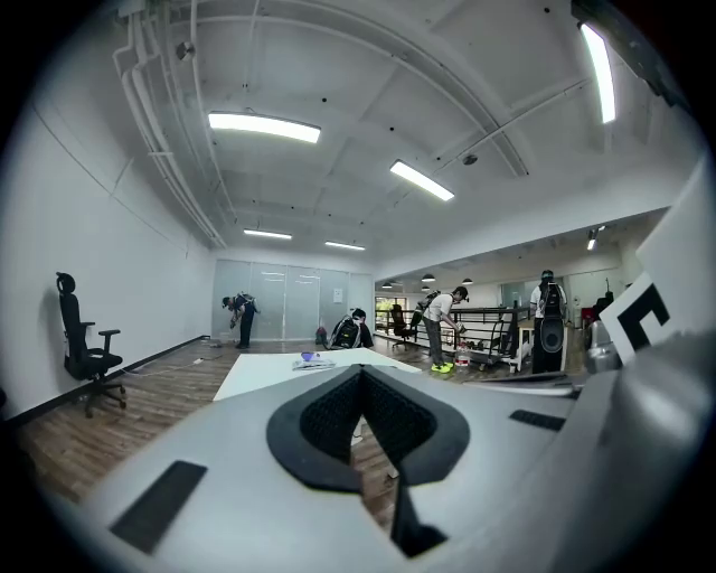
Q: What's the camera depth reading for point <227, 325>? In feet, please.
A: Approximately 13.5 ft
Q: What's the camera depth reading for point <280, 167>? In feet, please.
A: Approximately 9.2 ft
Q: What's the camera depth reading for point <274, 178>? In feet, please.
A: Approximately 10.3 ft
